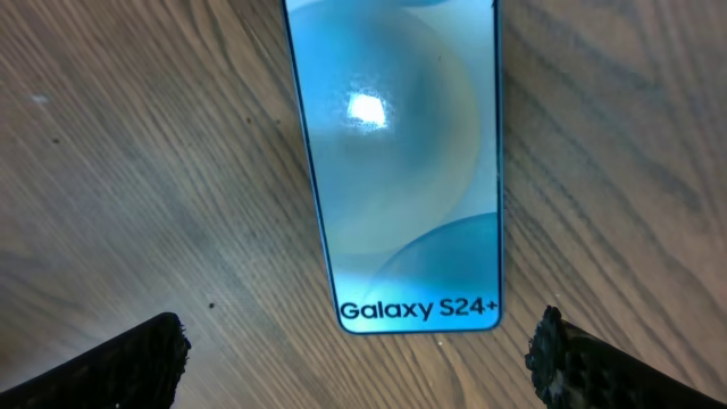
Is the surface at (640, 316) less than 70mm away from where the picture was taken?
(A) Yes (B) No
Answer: (B) No
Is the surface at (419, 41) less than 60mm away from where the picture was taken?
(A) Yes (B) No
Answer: (B) No
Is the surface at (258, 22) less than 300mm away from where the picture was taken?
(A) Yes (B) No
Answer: (A) Yes
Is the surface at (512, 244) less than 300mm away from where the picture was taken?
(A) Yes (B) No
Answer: (A) Yes
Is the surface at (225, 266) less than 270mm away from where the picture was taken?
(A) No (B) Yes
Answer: (B) Yes
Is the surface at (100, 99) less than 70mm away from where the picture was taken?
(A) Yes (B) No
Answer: (B) No
